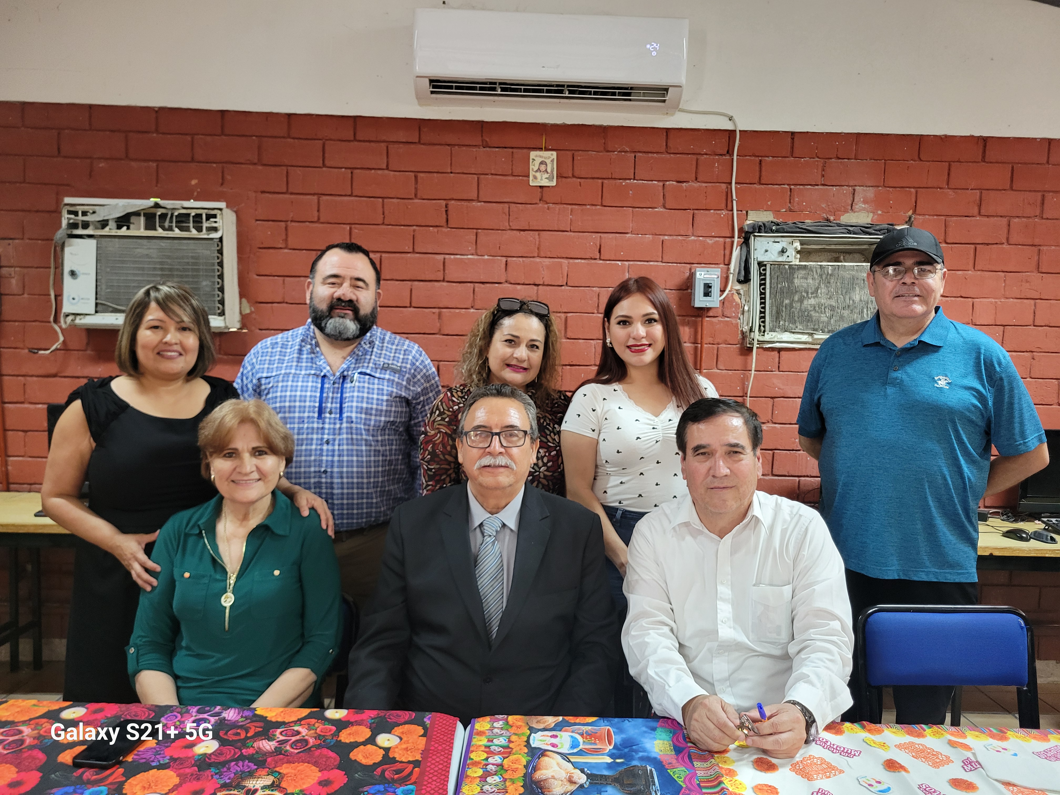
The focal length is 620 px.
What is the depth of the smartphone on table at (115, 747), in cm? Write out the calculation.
Edge pixels: (79, 767), (148, 720)
Real size ≈ 14.5 cm
Size in pixels = sqrt((148 - 79)^2 + (767 - 720)^2) = 83 px
Distance from the camera = focal length * real size / size in pixels = 620 * 14.5 / 83 = 108.3 cm
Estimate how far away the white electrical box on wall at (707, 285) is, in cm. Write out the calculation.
Edge pixels: (705, 268), (705, 307)
Real size ≈ 19.7 cm
Size in pixels = 307 - 268 = 39 px
Distance from the camera = focal length * real size / size in pixels = 620 * 19.7 / 39 = 313.2 cm
